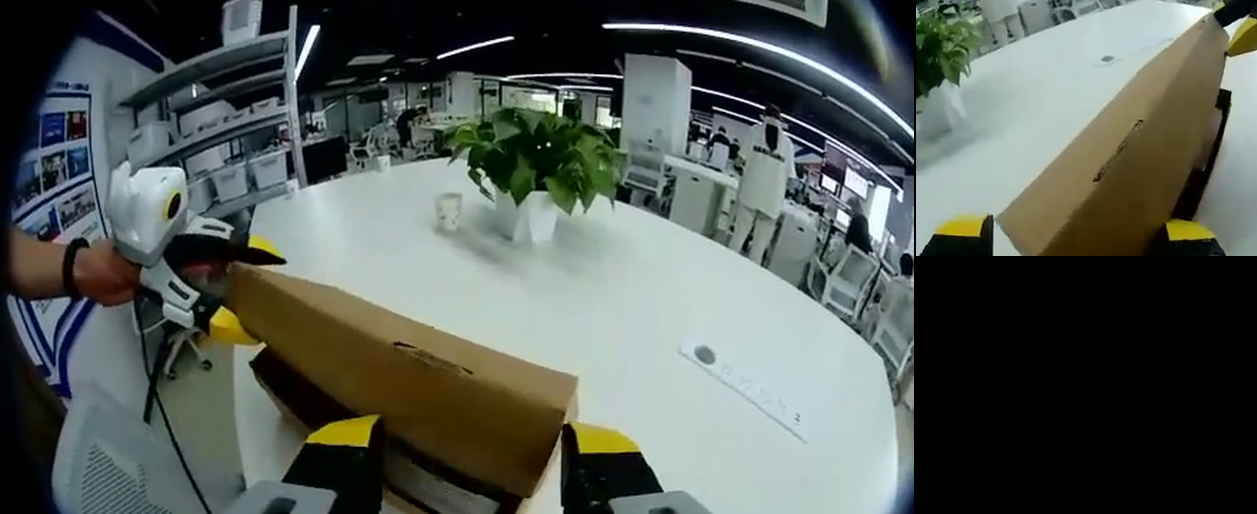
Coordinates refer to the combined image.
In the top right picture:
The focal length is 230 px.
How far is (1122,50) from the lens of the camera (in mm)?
652

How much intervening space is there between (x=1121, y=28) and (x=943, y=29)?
2.077 feet

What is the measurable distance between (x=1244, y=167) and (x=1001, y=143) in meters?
0.432

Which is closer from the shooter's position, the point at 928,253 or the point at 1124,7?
the point at 928,253

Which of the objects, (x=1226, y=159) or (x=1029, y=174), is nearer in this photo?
(x=1226, y=159)

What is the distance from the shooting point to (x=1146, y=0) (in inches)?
46.57

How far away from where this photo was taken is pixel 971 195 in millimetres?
341

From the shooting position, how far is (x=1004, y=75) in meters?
0.708

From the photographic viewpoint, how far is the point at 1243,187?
0.249 meters

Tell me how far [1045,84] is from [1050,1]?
307.6cm

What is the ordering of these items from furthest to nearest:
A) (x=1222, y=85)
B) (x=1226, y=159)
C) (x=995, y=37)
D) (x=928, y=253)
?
(x=995, y=37) → (x=1222, y=85) → (x=1226, y=159) → (x=928, y=253)

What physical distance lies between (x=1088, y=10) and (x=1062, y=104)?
8.966 ft

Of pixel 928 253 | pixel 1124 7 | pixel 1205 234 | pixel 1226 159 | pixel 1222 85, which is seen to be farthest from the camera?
pixel 1124 7

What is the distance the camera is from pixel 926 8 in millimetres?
4345

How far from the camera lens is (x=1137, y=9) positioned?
3.410 feet

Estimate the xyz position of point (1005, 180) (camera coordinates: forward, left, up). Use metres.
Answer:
(0.355, 0.133, -0.087)

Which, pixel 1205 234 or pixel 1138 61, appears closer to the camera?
pixel 1205 234

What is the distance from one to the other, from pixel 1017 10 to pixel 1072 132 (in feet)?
8.871

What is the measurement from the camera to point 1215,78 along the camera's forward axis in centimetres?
15.6

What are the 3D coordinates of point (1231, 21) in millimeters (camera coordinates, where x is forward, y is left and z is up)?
(218, -183, 130)

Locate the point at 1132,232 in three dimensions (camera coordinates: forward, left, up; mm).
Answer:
(93, -21, -46)

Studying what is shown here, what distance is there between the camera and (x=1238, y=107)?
36.2cm

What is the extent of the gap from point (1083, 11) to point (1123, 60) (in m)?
2.538
